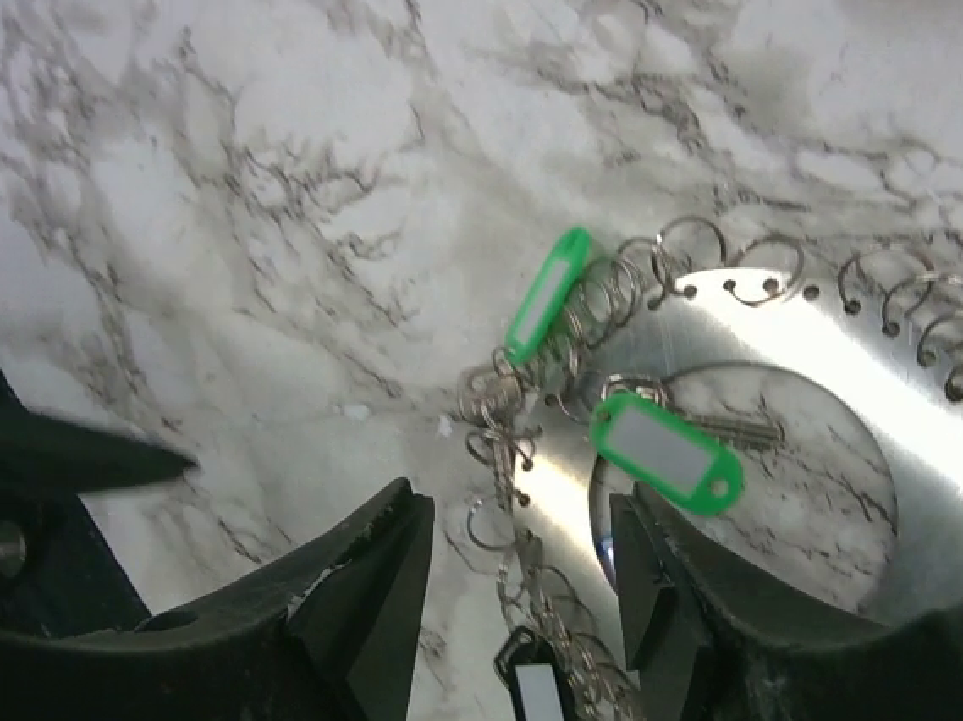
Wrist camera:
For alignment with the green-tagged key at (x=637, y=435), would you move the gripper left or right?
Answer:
Right
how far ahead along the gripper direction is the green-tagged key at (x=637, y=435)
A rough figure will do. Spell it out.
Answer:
Five centimetres
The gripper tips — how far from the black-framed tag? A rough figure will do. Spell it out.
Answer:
Ten centimetres
